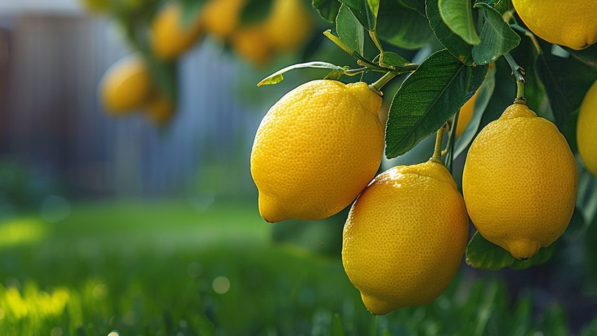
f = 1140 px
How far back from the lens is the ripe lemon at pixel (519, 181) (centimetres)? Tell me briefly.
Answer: About 65 cm.
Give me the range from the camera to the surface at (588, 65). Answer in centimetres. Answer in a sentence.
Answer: That's 75 cm.
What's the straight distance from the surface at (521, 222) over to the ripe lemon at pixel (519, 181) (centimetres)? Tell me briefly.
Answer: Around 2 cm, point to point.
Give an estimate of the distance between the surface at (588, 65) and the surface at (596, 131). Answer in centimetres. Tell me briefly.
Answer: Approximately 6 cm.
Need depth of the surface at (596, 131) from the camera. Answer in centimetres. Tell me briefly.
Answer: 70 cm from the camera.
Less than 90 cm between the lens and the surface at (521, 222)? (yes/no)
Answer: yes
